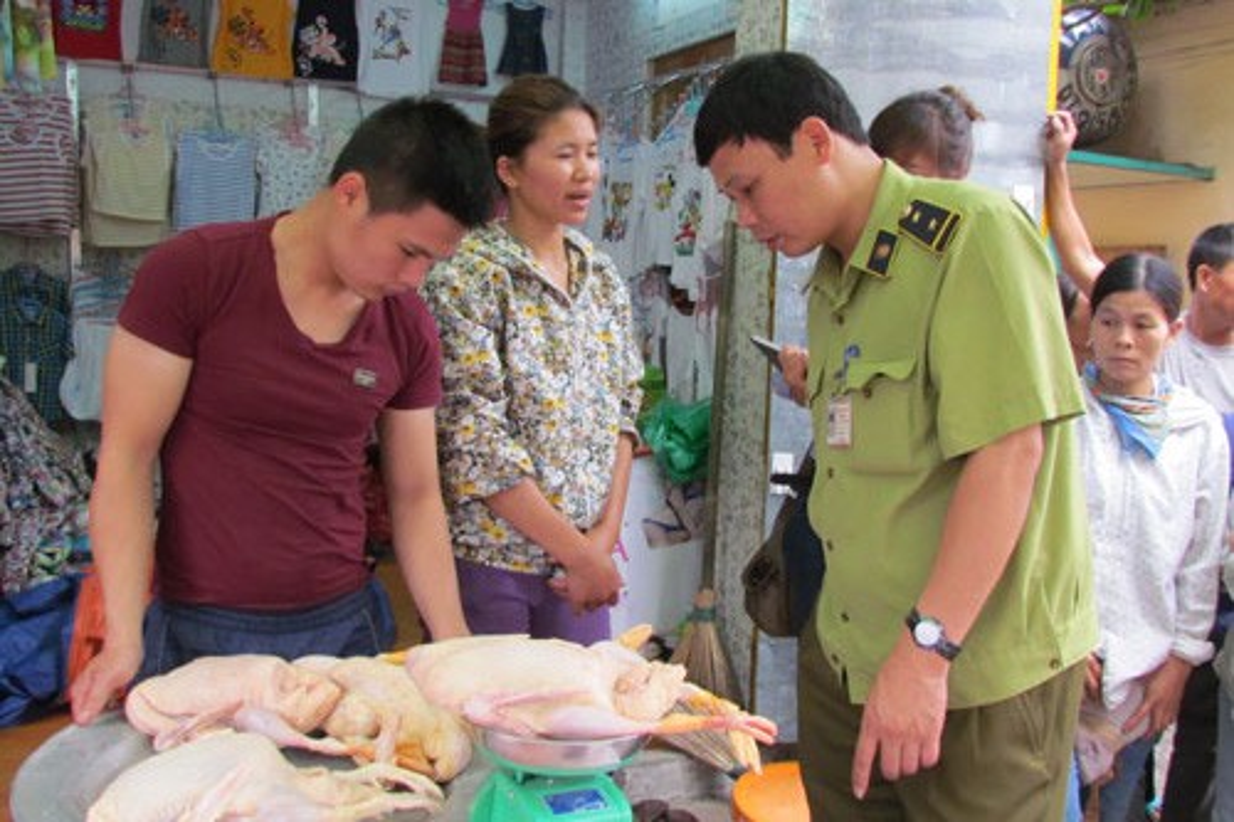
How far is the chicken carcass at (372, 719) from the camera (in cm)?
132.0
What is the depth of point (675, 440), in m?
3.908
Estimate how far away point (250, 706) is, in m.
1.306
